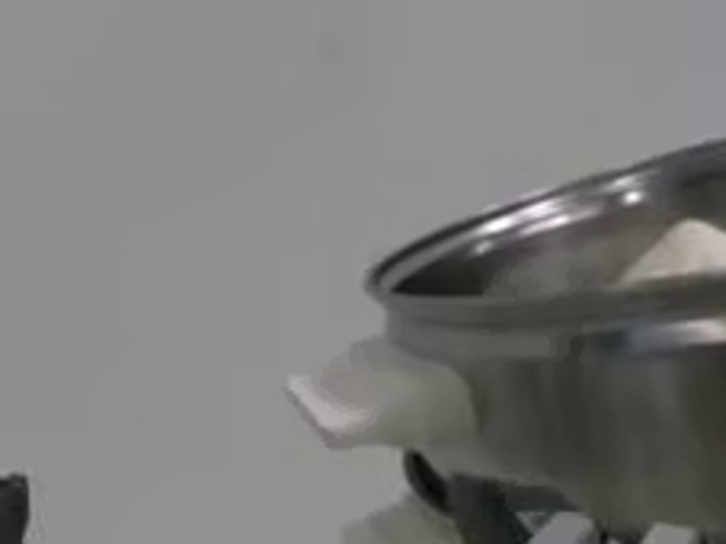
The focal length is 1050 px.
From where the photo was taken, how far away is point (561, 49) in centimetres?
70.6

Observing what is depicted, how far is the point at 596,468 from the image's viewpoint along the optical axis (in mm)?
291

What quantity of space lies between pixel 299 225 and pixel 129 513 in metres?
0.219

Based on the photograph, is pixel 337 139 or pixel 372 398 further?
pixel 337 139

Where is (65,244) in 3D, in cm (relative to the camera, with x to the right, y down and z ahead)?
(-18.9, -1.7, 64.8)

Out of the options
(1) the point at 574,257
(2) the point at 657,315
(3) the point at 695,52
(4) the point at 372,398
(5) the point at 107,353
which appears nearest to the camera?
(2) the point at 657,315

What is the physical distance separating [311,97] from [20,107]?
18.4cm

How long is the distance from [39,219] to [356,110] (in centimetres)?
21.4

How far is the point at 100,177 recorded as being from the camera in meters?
0.648

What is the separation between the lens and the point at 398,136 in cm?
69.0

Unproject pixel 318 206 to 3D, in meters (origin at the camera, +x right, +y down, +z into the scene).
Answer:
(-0.031, -0.042, 0.684)

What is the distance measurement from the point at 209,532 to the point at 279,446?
74mm

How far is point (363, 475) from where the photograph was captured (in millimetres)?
713

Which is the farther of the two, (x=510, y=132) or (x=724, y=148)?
(x=510, y=132)

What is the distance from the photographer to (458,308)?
0.311 metres

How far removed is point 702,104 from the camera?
28.75 inches

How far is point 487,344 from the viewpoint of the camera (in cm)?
30.5

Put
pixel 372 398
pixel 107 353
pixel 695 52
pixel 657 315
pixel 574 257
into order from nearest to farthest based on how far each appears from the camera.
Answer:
pixel 657 315, pixel 372 398, pixel 574 257, pixel 107 353, pixel 695 52

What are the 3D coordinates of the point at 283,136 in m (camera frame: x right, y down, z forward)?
(-0.053, -0.087, 0.673)

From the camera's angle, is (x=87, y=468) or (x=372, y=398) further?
(x=87, y=468)

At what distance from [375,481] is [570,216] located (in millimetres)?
282

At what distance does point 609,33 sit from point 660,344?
0.482 metres

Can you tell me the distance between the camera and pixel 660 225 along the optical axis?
51.6cm
